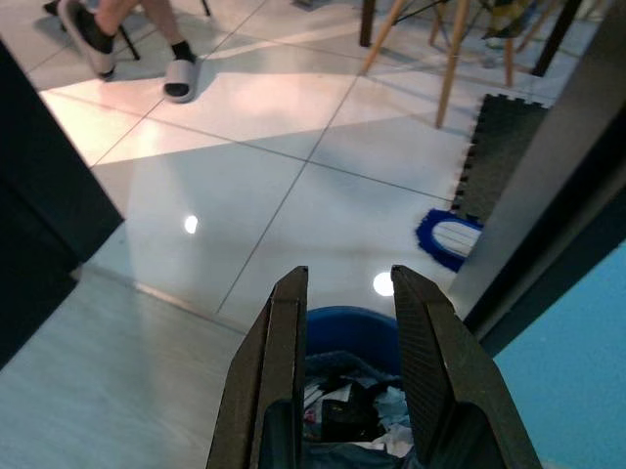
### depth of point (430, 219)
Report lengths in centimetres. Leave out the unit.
92.3

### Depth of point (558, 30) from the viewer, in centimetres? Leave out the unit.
114.0

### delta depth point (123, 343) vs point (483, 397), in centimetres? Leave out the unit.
72.0

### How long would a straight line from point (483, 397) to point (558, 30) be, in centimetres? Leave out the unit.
141.5

